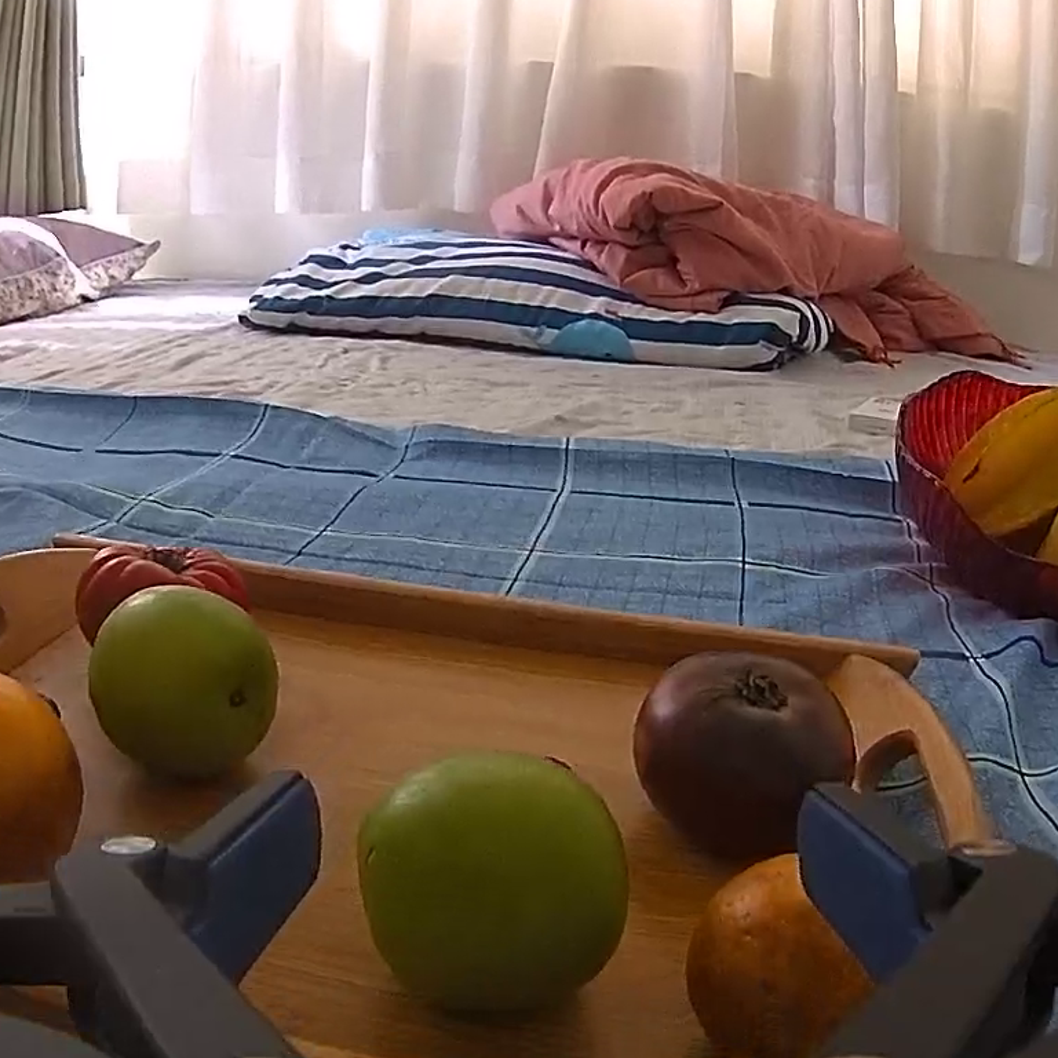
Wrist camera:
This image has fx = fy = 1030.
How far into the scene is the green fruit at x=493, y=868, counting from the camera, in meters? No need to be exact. 0.20 meters
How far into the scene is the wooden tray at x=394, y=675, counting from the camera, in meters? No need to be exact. 0.37 meters
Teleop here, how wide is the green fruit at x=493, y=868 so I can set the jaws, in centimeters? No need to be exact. 6 centimeters
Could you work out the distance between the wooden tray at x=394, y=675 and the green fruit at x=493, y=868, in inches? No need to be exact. 7 inches
